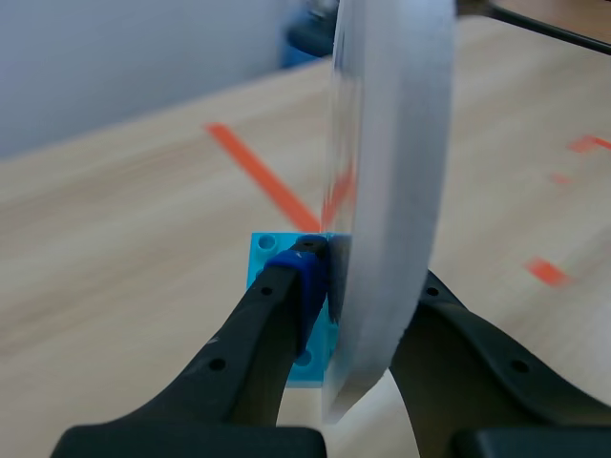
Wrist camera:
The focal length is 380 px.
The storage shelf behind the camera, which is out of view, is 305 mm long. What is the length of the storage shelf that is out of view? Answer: 305 mm
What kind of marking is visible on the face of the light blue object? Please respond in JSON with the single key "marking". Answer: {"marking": "round circles"}
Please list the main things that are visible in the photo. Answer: Black gripper, pale thin item, light blue block, orange-red strips, wooden surface
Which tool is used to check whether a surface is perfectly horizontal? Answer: A spirit level
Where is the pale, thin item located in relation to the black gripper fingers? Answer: Between the gripper fingers
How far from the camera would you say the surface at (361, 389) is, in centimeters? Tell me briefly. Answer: I'd say 11.0 centimeters.
